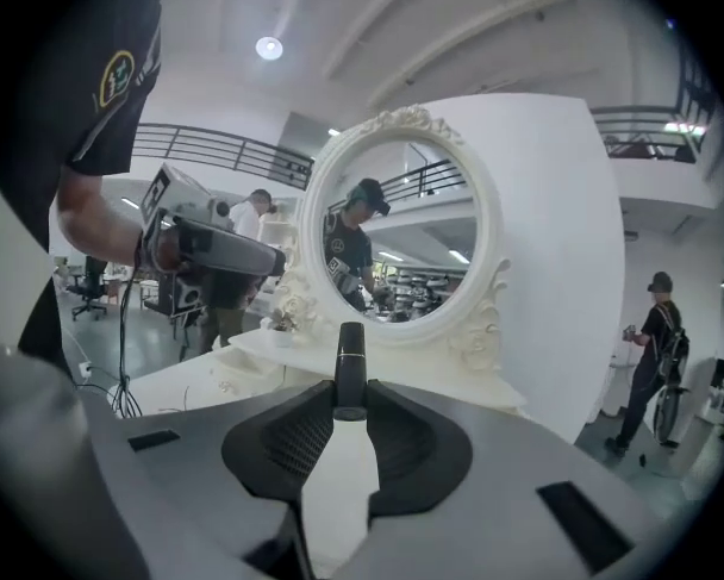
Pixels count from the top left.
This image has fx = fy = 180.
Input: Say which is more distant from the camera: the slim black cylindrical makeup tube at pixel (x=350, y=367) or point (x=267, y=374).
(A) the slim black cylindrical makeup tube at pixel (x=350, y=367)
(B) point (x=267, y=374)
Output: (B)
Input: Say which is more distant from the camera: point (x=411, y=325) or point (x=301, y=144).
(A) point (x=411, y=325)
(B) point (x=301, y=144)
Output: (B)
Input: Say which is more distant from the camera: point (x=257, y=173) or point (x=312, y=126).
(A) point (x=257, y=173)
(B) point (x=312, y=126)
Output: (B)
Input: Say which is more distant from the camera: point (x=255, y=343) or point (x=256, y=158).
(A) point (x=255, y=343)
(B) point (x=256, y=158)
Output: (B)
